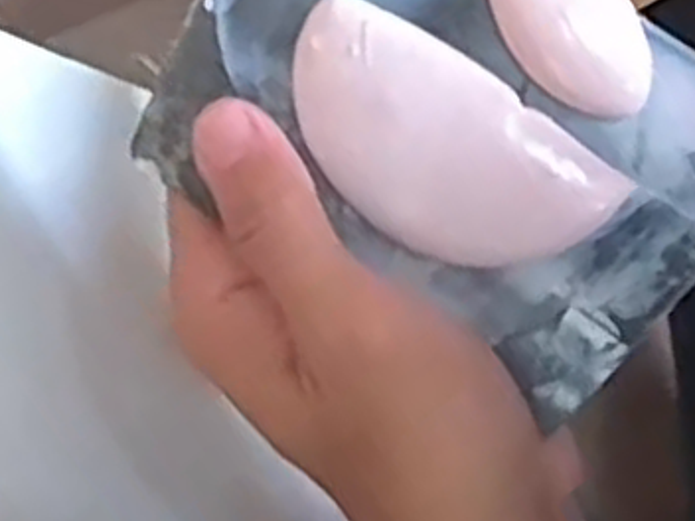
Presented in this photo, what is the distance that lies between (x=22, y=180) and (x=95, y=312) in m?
0.045

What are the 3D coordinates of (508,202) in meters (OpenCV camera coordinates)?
(0.037, -0.014, 0.297)

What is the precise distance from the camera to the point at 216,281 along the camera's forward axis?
0.981 ft

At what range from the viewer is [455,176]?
0.972 ft

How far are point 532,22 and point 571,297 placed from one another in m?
0.064

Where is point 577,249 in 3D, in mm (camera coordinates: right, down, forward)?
(54, -3, 300)

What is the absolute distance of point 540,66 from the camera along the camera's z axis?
292 millimetres

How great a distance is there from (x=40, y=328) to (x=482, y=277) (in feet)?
0.422

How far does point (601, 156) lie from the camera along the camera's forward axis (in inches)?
11.63

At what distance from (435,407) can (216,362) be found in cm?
5.2

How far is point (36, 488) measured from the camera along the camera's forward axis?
0.325 meters

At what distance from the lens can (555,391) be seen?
305 millimetres

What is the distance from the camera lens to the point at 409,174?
0.970 ft

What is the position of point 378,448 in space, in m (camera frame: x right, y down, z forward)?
(0.007, 0.038, 0.274)

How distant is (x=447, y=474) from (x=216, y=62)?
107 mm

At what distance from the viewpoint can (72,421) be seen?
0.355 metres

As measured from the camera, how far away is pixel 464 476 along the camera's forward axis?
280 millimetres
